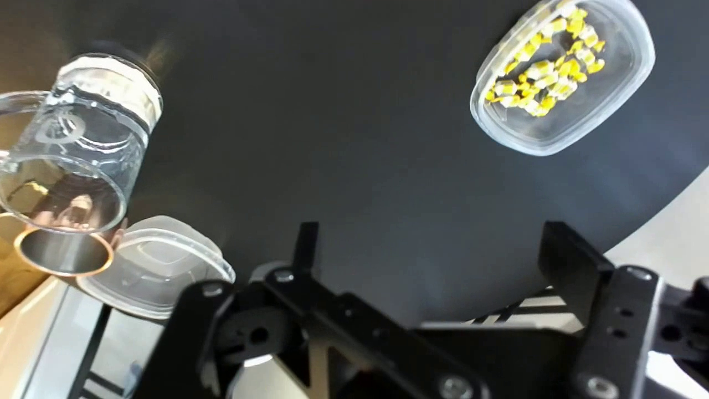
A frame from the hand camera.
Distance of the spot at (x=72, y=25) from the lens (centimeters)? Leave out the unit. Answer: 35.8
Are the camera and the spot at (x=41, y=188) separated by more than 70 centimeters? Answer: no
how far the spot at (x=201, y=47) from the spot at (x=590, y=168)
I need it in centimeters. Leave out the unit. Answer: 55.4
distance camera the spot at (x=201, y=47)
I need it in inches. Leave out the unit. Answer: 15.4
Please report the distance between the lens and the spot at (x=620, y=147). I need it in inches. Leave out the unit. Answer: 23.2
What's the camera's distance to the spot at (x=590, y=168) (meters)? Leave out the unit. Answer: 0.610
